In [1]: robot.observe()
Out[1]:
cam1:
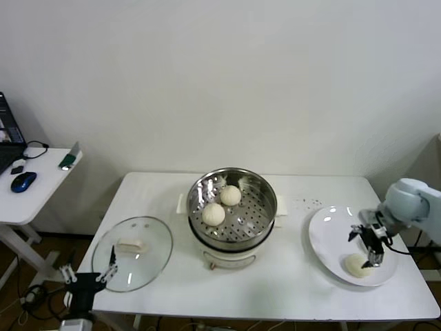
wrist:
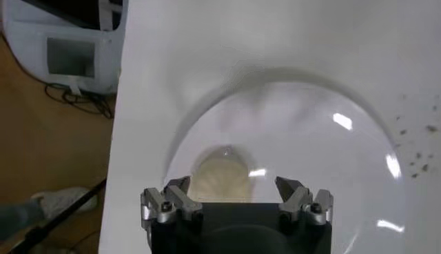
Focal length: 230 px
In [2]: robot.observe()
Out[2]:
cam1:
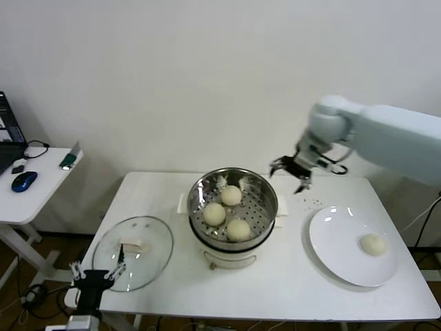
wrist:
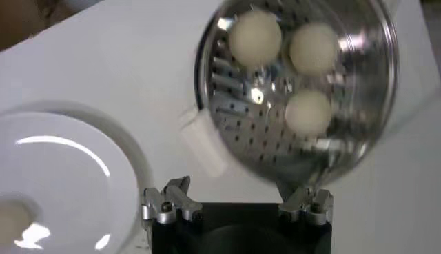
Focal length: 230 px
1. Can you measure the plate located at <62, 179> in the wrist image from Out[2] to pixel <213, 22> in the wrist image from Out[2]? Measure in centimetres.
39.9 centimetres
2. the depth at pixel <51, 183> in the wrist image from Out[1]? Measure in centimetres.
103.3 centimetres
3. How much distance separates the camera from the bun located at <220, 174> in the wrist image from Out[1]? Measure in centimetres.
29.3 centimetres
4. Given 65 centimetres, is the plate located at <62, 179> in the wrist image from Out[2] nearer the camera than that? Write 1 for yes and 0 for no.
1
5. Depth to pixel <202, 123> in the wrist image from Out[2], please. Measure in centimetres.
27.8 centimetres
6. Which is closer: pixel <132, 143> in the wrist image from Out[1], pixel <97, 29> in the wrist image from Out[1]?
pixel <132, 143> in the wrist image from Out[1]
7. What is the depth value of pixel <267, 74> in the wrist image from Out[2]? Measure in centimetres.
35.4 centimetres
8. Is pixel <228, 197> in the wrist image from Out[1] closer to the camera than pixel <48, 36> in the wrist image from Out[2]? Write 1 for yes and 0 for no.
1
